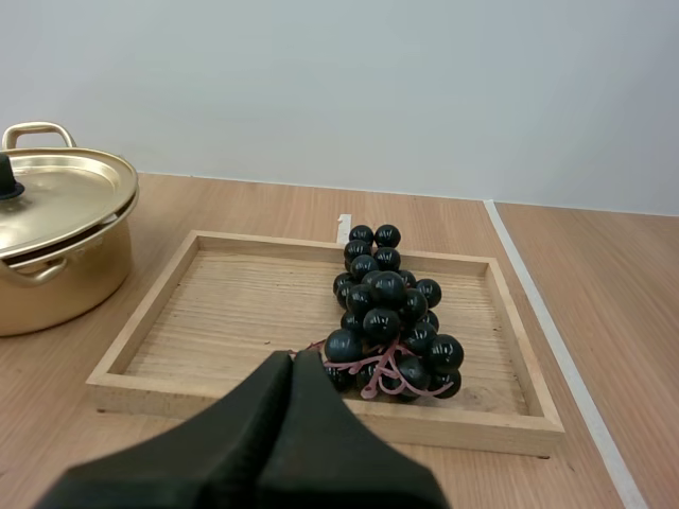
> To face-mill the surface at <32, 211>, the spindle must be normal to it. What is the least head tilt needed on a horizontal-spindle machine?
84°
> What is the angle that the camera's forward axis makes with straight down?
54°
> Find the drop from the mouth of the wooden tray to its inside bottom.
0.016m
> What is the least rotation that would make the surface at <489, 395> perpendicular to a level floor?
89°
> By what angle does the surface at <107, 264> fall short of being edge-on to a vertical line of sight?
12°
